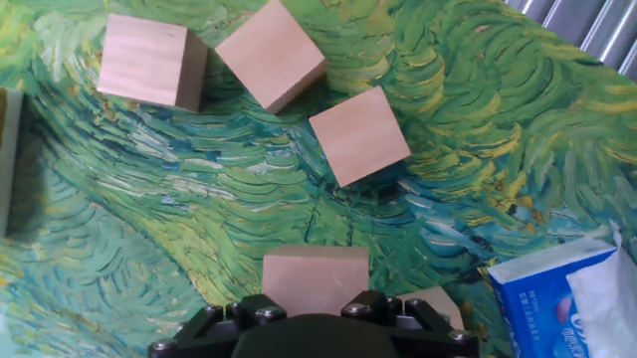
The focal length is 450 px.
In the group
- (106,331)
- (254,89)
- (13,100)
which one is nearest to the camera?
(254,89)

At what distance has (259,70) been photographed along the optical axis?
33.7cm

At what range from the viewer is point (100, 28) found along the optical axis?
1.289ft

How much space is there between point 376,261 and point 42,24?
1.179ft

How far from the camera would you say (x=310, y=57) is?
1.100 ft

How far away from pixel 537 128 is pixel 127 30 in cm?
34.5

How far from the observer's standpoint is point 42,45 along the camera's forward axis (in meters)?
0.394

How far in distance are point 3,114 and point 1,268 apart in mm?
141

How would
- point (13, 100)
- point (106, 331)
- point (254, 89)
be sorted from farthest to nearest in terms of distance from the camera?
point (106, 331) → point (13, 100) → point (254, 89)

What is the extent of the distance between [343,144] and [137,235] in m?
0.205

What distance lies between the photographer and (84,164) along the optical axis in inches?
15.71

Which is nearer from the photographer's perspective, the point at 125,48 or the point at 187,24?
the point at 125,48

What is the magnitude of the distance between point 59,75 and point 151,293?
0.209 m

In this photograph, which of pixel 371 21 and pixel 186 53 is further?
pixel 371 21

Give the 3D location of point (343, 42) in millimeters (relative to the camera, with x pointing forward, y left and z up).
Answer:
(392, -19, 115)

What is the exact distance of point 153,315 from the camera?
0.406 m

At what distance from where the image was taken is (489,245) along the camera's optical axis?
1.308 ft

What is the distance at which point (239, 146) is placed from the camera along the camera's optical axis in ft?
1.302

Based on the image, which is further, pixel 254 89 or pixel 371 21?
pixel 371 21

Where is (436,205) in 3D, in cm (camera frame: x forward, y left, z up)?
(39.9, -10.2, -2.7)

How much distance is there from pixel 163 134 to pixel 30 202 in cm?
13.3

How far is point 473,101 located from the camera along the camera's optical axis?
0.394 meters

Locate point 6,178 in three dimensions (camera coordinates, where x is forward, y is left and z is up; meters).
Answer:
(0.386, 0.270, -0.003)
